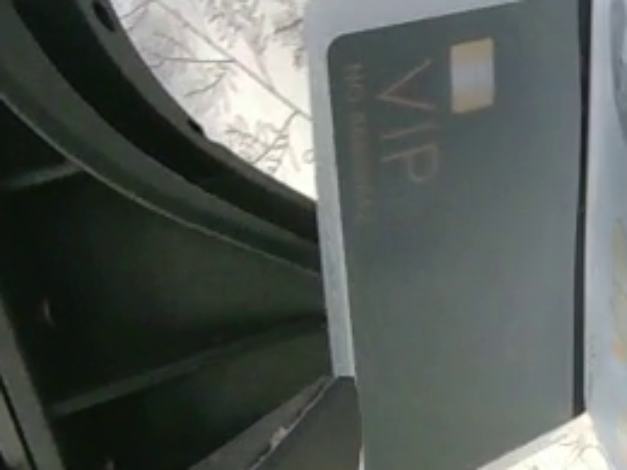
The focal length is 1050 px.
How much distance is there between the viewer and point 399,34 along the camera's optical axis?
151 mm

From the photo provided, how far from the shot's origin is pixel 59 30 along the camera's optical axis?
23.2cm

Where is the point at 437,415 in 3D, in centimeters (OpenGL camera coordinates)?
(2.1, -3.0, -17.3)

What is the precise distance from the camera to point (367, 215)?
156mm

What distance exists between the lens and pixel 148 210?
0.626ft

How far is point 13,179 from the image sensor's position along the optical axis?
0.615 ft

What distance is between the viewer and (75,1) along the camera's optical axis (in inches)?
9.09

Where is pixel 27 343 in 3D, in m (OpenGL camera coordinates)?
(-0.046, -0.018, -0.185)

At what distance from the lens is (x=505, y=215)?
0.549 ft

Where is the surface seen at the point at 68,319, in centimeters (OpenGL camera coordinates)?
(-4.1, -1.5, -19.5)

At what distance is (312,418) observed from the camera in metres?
0.125

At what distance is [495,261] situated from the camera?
16.9cm
